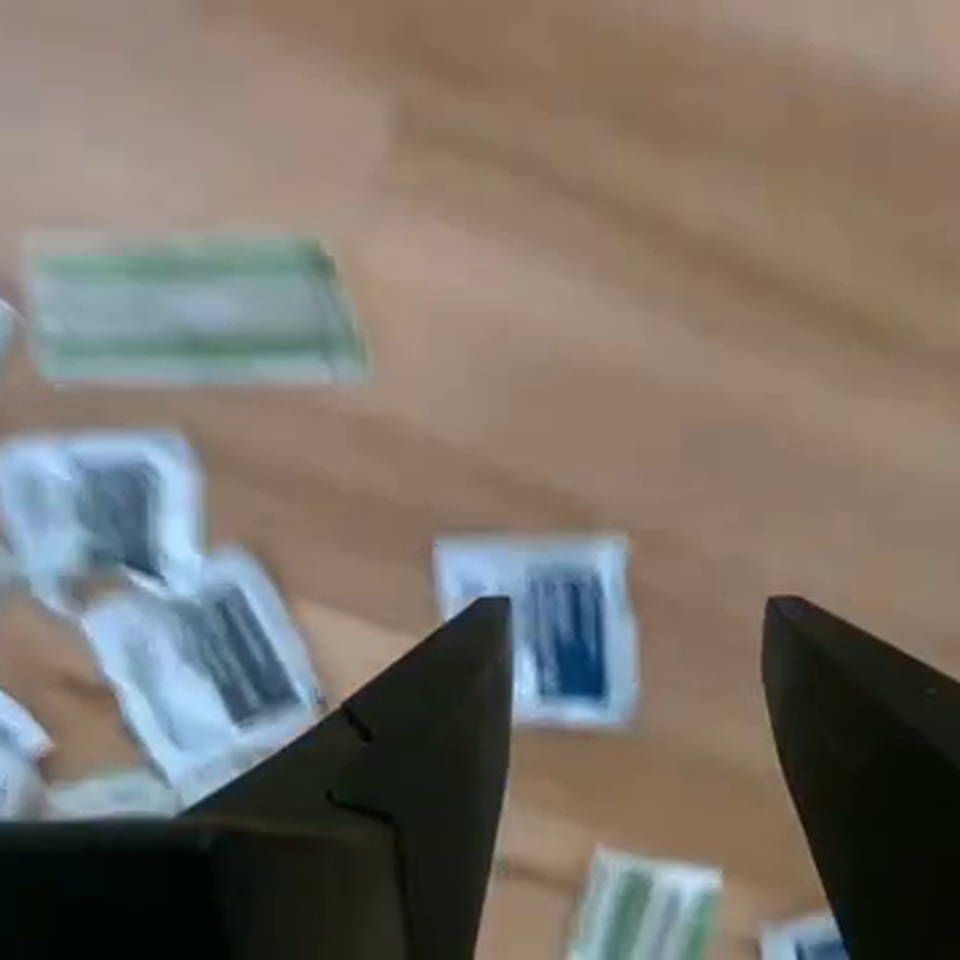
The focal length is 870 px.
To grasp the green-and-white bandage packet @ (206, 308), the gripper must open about 3.5 cm.
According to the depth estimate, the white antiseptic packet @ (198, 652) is 22.7 cm from the camera.
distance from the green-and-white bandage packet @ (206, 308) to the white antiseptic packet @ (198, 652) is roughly 9.0 cm
